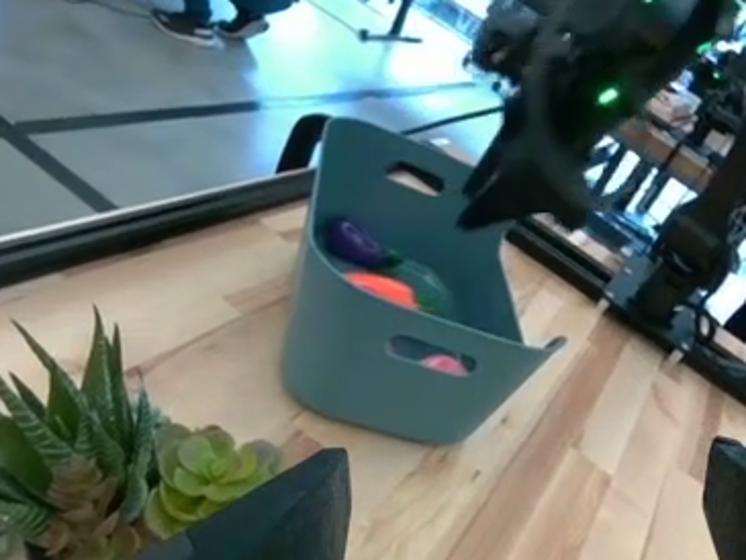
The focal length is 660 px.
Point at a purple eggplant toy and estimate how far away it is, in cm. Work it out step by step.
Pixel: (348, 242)
Edges: (324, 229), (396, 265)
Span in the image = √((396 − 324)² + (265 − 229)²) = 80 px
Actual span ≈ 7.5 cm
Distance = focal length × actual span / span in the image = 660 × 7.5 / 80 = 61.9 cm
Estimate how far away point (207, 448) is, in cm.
30.1
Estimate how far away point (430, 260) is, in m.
0.66
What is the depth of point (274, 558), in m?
0.08
